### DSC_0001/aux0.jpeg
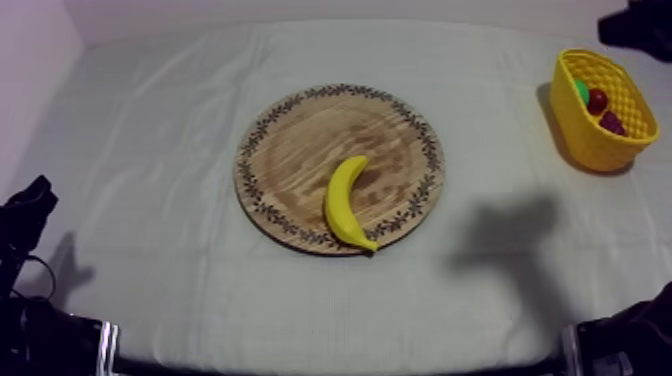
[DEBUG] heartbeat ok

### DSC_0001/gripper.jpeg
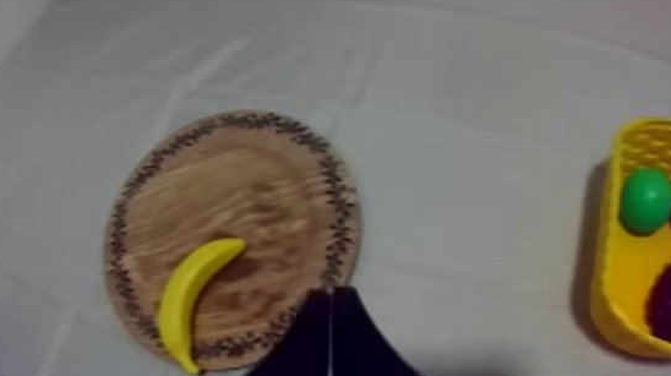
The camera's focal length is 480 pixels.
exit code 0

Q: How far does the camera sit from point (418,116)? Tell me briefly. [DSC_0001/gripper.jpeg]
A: Approximately 21.0 inches.
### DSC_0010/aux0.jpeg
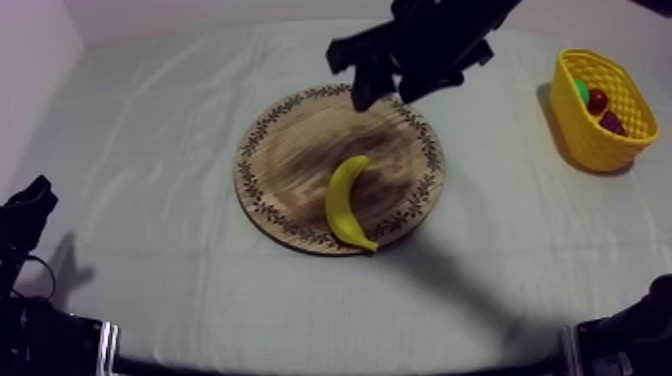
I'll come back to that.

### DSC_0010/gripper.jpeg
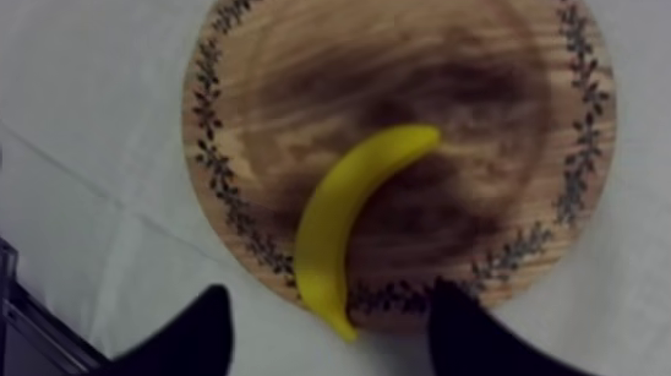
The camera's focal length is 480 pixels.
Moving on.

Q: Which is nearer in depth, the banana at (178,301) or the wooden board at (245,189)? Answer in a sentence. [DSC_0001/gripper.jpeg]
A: The nearer one is the banana.
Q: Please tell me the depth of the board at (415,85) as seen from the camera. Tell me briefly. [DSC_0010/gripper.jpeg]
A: About 12.1 inches from the camera.
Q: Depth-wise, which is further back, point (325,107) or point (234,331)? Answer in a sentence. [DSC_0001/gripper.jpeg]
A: Point (325,107) is the more distant one.
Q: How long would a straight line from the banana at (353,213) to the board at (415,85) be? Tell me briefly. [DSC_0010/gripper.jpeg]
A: About 3.8 inches.
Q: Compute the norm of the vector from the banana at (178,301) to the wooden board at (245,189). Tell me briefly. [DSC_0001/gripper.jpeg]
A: About 5.9 inches, straight-line.
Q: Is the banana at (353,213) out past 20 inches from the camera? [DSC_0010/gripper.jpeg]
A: No
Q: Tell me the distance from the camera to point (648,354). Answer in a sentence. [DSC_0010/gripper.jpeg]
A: I'd estimate 10.8 inches.
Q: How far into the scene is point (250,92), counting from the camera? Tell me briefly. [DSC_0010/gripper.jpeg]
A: 13.1 inches or so.
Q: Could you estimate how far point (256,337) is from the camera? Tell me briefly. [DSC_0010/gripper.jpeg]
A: 13.3 inches, roughly.
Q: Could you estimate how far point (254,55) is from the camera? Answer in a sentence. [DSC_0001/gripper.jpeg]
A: Its depth is about 24.4 inches.
